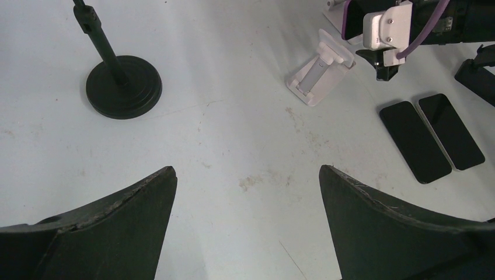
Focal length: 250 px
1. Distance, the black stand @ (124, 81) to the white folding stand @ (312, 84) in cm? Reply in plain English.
29.7 cm
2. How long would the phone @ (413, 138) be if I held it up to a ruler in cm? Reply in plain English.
14.5 cm, roughly.
